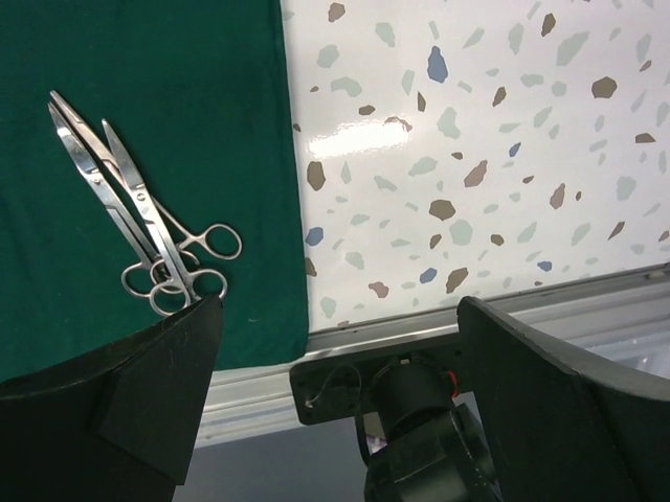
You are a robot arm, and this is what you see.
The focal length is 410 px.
The lateral move that lines the hand up with the scissors at (x=80, y=126) is 15 centimetres left.
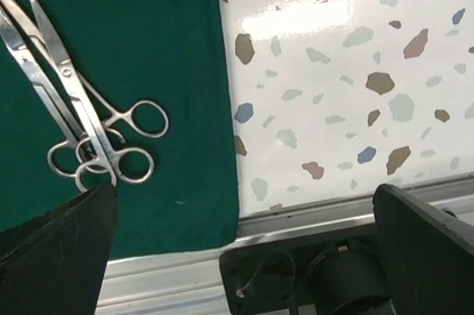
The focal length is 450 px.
The lateral move that lines the hand up with the scissors at (x=13, y=8) is 14 centimetres left.
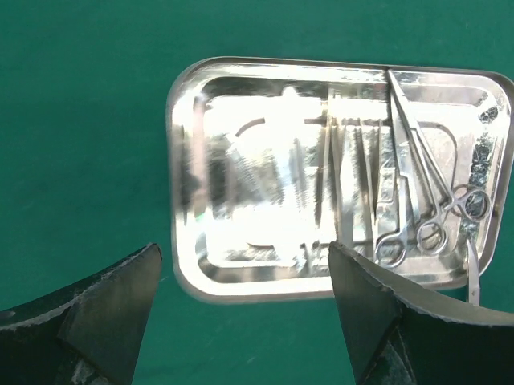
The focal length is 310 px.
The lateral move that lines the hand up with the scissors at (x=477, y=194) is 18 centimetres right.
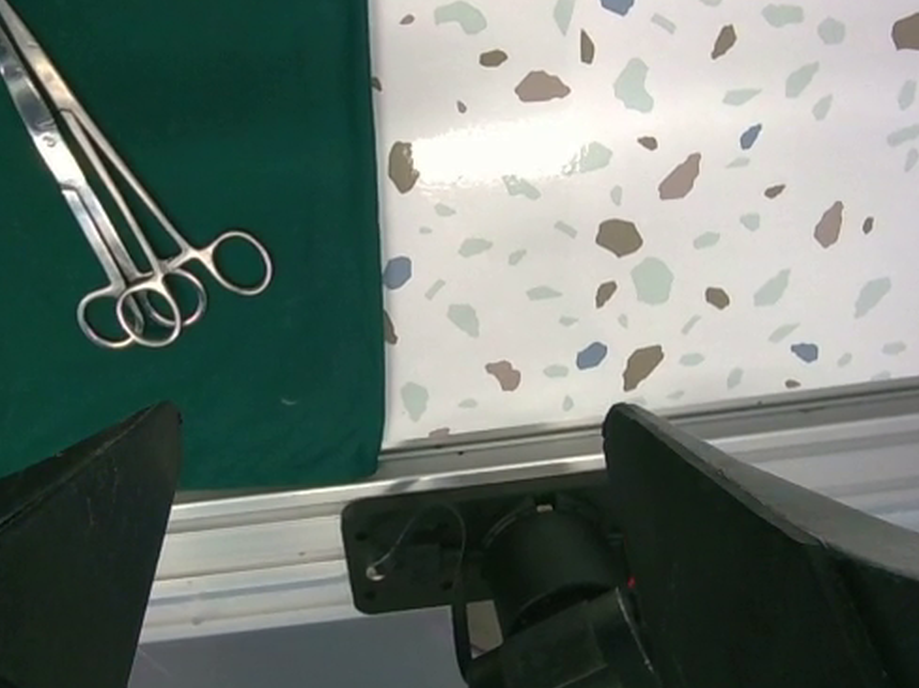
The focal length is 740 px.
The lateral move that lines the hand up with the scissors at (x=151, y=316) is 10 centimetres left.
